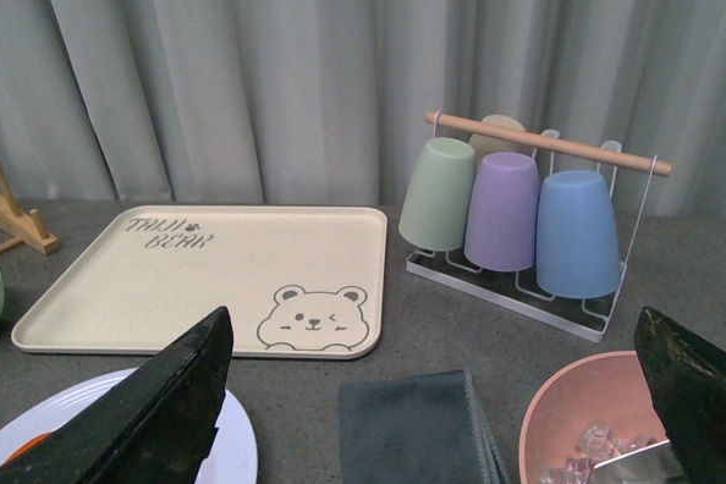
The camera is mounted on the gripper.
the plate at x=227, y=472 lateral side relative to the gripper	left
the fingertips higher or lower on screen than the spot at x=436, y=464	higher
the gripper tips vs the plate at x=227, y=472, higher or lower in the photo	higher
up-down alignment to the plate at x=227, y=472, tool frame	27.1 centimeters down
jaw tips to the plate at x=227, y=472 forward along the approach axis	13.2 centimeters
